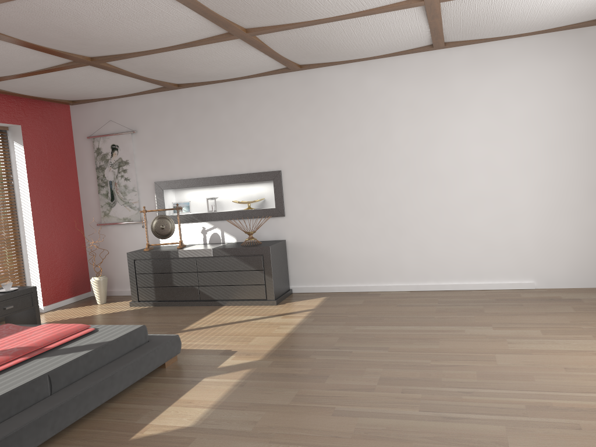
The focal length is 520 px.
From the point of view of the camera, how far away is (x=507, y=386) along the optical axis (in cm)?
285

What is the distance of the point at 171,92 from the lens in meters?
5.98

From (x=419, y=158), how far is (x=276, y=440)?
3515 millimetres

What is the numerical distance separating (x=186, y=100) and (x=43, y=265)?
2.49 metres

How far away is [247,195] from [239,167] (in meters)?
0.41

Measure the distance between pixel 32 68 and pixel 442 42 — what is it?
3574mm

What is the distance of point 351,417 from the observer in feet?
8.64

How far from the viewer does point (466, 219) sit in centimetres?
516

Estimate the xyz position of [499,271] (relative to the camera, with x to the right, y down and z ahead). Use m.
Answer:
(2.00, 0.48, 5.11)

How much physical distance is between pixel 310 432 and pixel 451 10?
3.05 meters

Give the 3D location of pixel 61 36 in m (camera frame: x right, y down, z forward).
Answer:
(-1.60, -1.27, 3.49)

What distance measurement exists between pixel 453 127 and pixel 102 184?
164 inches

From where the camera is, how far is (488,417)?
252 centimetres

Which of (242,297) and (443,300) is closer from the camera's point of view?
(443,300)

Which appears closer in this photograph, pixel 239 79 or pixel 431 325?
pixel 431 325

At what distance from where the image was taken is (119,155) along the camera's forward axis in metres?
6.25

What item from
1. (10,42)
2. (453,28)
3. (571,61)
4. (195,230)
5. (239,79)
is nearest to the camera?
(10,42)

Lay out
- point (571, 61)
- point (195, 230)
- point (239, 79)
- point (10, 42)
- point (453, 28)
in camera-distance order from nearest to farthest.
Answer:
point (10, 42)
point (453, 28)
point (571, 61)
point (239, 79)
point (195, 230)

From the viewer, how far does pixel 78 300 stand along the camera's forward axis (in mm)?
6342

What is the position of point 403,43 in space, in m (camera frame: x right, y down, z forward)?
(0.92, -1.57, 4.50)

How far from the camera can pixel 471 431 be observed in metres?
2.39

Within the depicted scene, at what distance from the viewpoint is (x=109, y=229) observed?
6422 mm

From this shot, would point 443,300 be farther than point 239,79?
No
